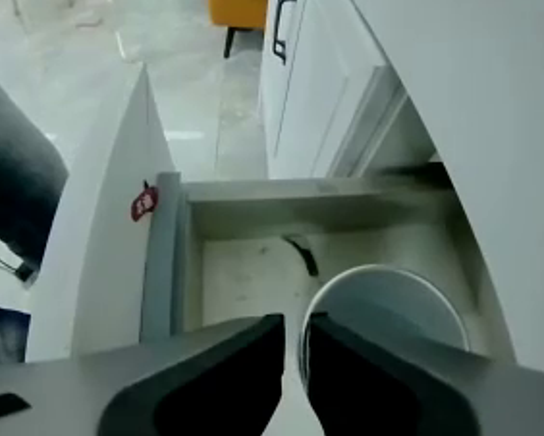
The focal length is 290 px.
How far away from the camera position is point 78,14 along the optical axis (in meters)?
1.182

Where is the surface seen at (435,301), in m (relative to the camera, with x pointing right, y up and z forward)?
(0.073, -0.040, 0.119)

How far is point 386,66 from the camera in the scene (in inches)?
5.19

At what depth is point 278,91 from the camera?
0.503 meters

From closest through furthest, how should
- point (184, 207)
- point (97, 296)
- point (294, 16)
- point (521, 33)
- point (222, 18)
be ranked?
point (521, 33) → point (97, 296) → point (184, 207) → point (294, 16) → point (222, 18)

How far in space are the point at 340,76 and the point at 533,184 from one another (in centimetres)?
16.5

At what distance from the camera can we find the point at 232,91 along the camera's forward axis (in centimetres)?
101.4

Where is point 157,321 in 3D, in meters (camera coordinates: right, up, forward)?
(-0.049, -0.045, 0.120)

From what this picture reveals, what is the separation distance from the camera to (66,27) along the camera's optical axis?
1.118 m

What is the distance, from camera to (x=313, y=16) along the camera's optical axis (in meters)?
0.249

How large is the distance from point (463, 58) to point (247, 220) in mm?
153

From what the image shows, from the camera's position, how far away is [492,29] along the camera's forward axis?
5.9 centimetres

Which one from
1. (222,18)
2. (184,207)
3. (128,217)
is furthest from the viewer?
(222,18)

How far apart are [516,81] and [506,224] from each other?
41 millimetres

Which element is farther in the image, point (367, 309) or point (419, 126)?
point (419, 126)

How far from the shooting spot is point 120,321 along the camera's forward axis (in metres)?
0.100

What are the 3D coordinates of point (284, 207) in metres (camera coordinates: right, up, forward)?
(0.008, 0.007, 0.183)

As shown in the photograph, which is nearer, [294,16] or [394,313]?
[394,313]

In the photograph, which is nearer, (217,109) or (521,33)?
(521,33)

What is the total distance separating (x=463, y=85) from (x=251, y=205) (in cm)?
13.1

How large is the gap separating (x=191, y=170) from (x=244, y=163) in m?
0.162

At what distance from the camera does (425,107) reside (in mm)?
101

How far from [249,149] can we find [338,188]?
2.510 feet
